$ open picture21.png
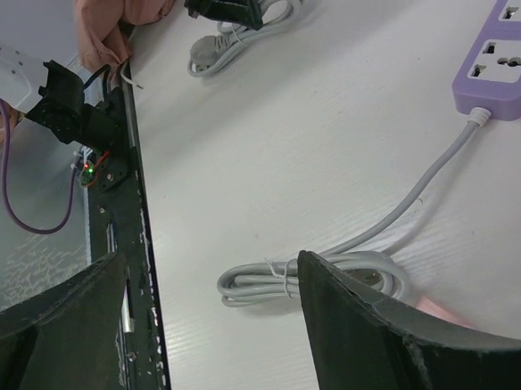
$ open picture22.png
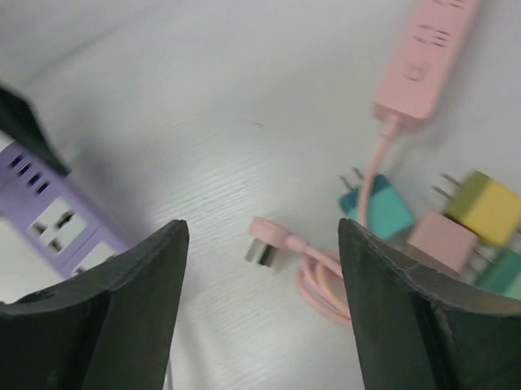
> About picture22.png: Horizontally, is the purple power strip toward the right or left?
Left
